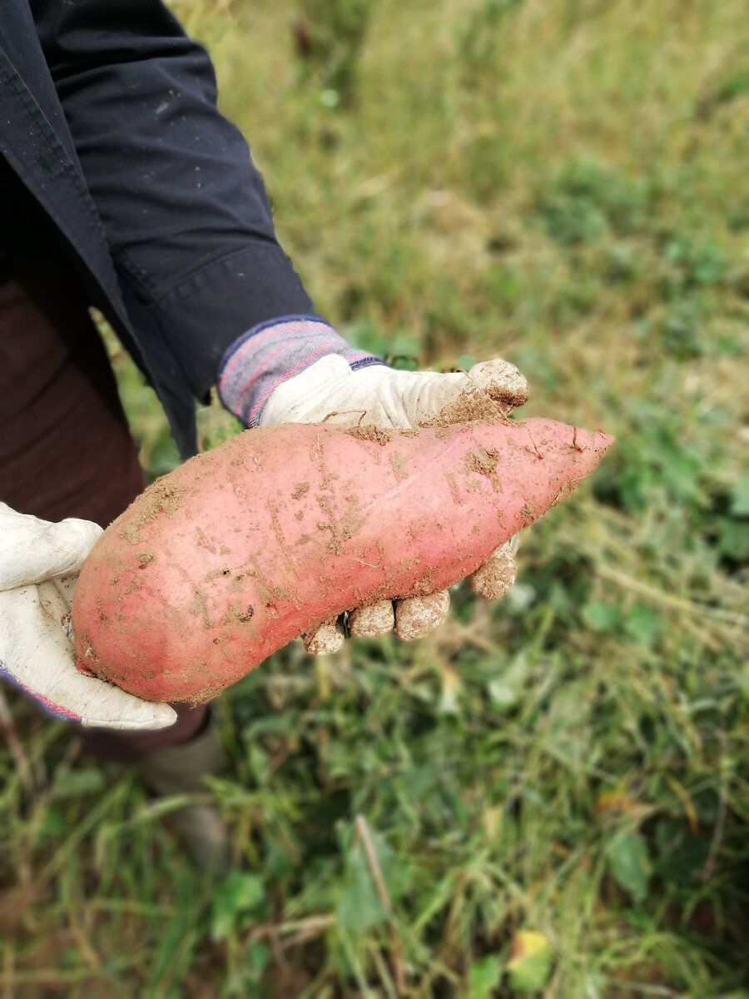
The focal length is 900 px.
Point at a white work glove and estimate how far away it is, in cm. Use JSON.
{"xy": [401, 411], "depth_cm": 44.4}
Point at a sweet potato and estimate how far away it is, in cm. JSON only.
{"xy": [305, 539], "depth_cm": 40.6}
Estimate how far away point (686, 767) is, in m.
0.608
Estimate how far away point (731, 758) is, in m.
0.595
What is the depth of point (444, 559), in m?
0.422
